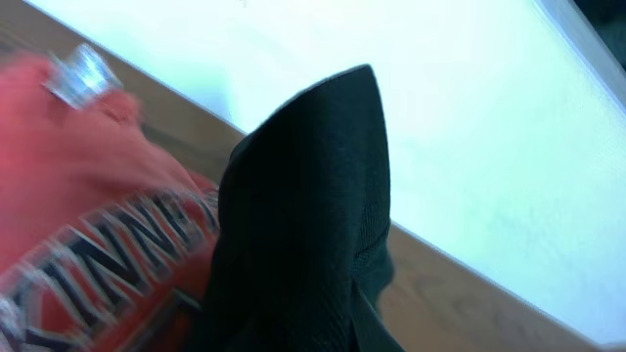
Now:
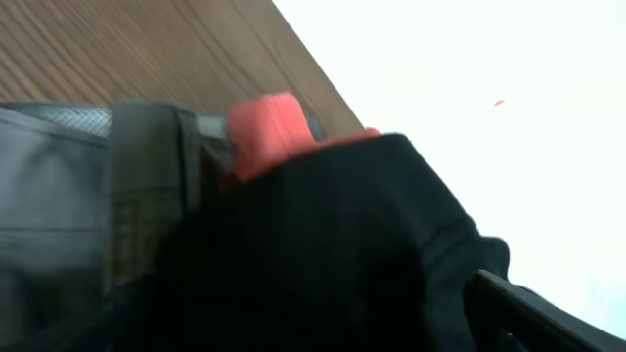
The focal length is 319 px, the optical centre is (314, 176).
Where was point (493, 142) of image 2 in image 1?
[262, 50]
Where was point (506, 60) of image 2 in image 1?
out of view
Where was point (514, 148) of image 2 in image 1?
[281, 49]
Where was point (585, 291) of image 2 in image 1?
[408, 161]
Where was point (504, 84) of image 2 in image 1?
out of view
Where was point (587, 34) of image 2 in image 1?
out of view
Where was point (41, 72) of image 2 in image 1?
out of view
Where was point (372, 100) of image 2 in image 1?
[134, 47]
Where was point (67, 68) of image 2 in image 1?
out of view
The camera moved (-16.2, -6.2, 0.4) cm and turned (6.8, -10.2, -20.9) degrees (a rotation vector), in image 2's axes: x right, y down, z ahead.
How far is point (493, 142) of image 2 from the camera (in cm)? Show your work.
In image 1: (262, 50)
Lens distortion: small
Without the rotation = (262, 50) rotated by (-6.8, 10.2, 20.9) degrees = (359, 92)
Parallax in x = 359 - 493 = -134 px
Pixels from centre = 359 - 314 = 45 px
Depth = (focal length * move right - pixels from centre * move ahead) / parallax = (319 * (-16.2) - 45 * 0.4) / (-134) = (-5167.8 - 18) / (-134) = -5185.8 / (-134) = 38.7 cm
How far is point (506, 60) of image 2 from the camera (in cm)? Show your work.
In image 1: out of view, so can't triangulate
Depth by eye: about 33.3 cm
